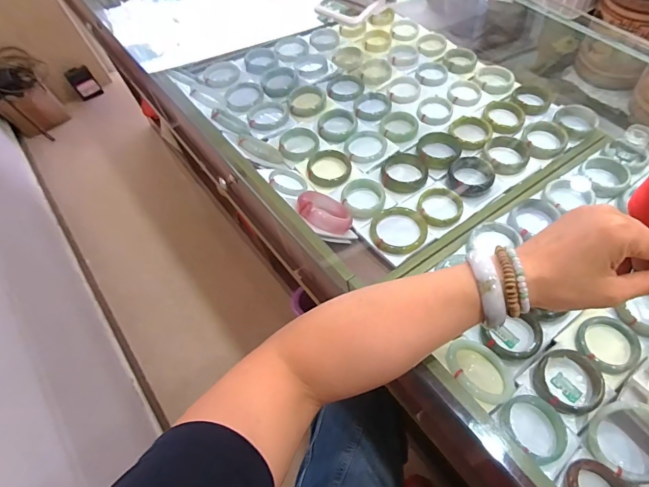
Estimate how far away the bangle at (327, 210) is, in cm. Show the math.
Edge pixels: (296, 200), (351, 227)
Real size ~ 8.1 cm
Apparent size = sqrt((351 - 296)**2 + (227 - 200)**2) = 61 px
Focal length ~ 390 px
Depth = focal length * real size / apparent size = 390 * 8.1 / 61 = 51.8 cm
